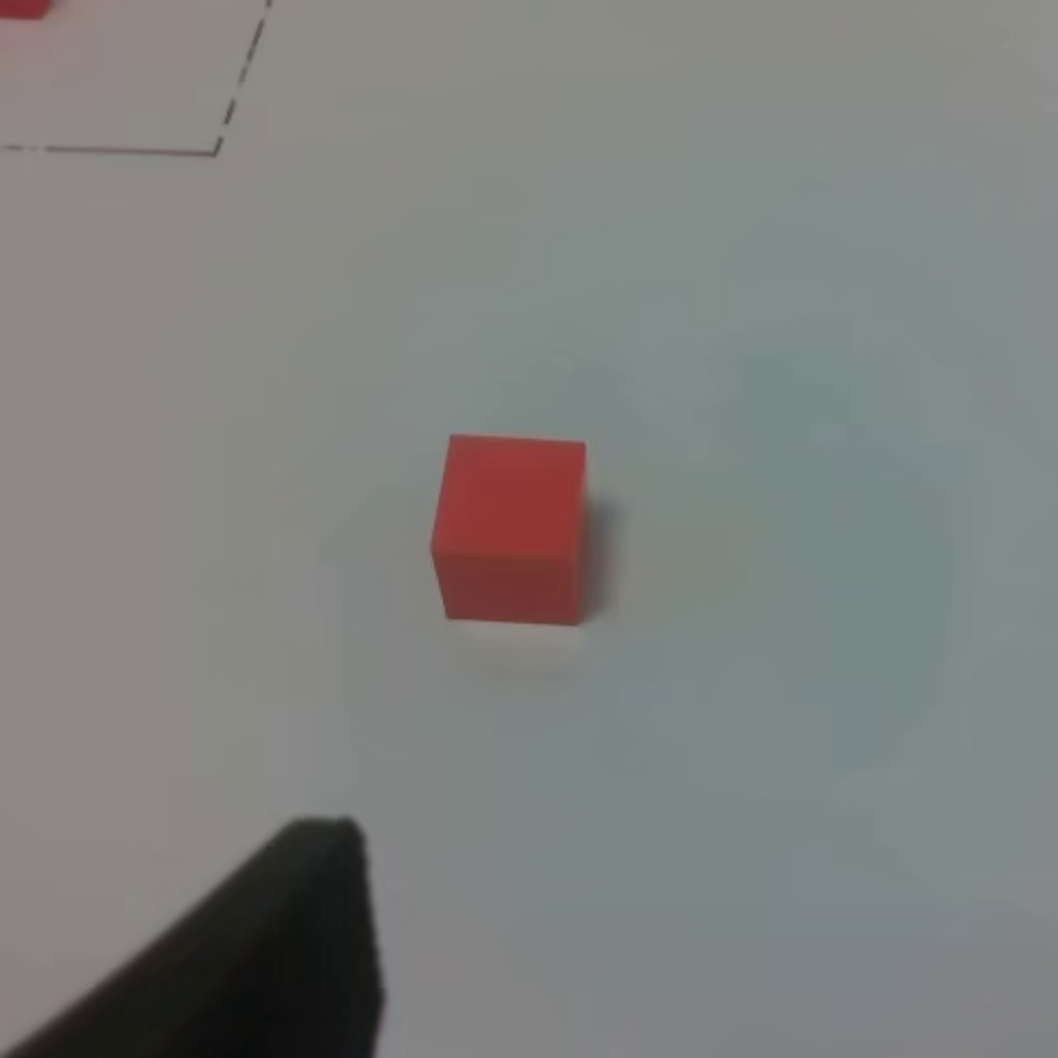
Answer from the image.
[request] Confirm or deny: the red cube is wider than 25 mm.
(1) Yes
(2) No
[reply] (1) Yes
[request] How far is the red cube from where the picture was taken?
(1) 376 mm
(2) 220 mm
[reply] (1) 376 mm
